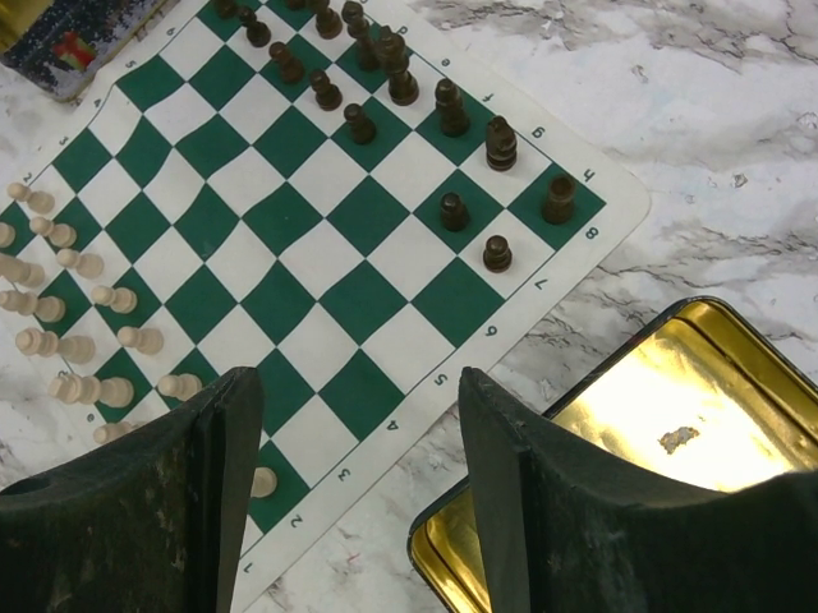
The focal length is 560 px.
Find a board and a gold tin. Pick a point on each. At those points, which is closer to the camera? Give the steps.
Board: at (263, 226), depth ≈ 33.9 cm
Gold tin: at (695, 402), depth ≈ 26.3 cm
Compare the depths: 26.3 < 33.9
Closer: gold tin
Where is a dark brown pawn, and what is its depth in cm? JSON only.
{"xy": [361, 127], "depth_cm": 32.4}
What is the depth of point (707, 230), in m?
0.280
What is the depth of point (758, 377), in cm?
24.9
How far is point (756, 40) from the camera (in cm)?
29.3
